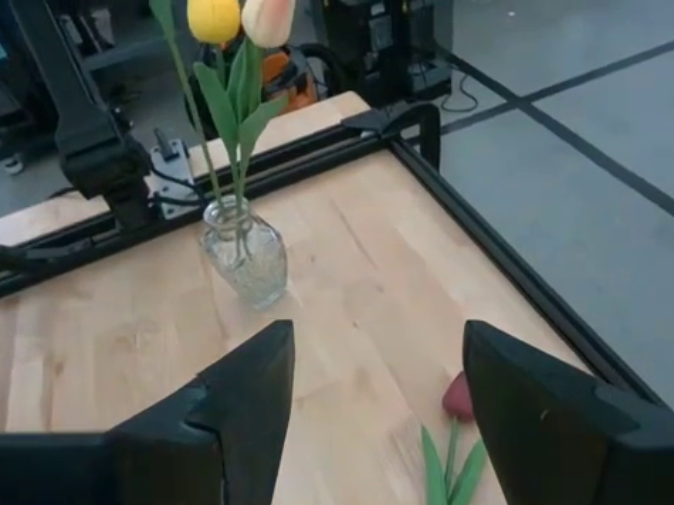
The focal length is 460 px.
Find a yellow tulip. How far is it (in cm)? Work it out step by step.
Location: (224, 20)
Endpoints: (189, 21), (239, 21)
Span in the image = 239 - 189 = 50 px
Physical span ~ 3.3 cm
Distance from the camera = focal length * physical span / span in the image = 460 * 3.3 / 50 = 30.4 cm
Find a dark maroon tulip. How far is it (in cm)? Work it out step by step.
Location: (457, 399)
Endpoints: (452, 381), (460, 420)
Span in the image = sqrt((460 - 452)**2 + (420 - 381)**2) = 40 px
Physical span ~ 3.2 cm
Distance from the camera = focal length * physical span / span in the image = 460 * 3.2 / 40 = 36.8 cm
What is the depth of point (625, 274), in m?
1.50
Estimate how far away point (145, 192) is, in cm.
59.4
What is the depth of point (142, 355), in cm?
49.8
